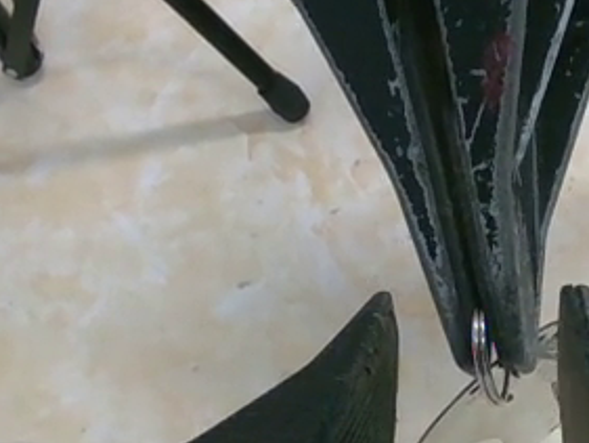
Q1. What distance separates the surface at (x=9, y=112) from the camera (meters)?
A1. 0.534

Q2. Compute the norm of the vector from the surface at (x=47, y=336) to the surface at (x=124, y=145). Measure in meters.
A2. 0.107

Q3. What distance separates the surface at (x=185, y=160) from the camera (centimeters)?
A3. 49.1

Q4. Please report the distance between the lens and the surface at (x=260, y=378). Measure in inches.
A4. 16.7

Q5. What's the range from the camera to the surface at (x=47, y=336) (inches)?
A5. 18.1

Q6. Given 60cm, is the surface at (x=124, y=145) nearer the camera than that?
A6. yes

